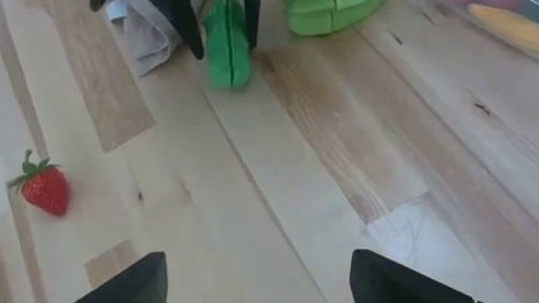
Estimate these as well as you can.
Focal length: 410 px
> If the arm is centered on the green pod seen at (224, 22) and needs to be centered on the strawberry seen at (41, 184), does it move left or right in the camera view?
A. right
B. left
B.
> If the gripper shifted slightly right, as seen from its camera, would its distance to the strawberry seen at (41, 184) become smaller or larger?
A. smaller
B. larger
B.
